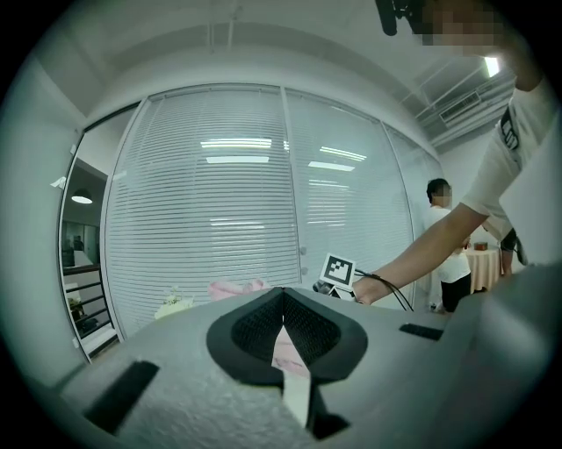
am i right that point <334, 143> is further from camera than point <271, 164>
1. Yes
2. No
1.
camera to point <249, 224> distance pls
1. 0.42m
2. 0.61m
2.
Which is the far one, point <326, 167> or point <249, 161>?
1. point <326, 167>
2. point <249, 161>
1.
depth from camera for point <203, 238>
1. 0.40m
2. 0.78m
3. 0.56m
3.
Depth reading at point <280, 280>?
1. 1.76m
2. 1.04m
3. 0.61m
3.
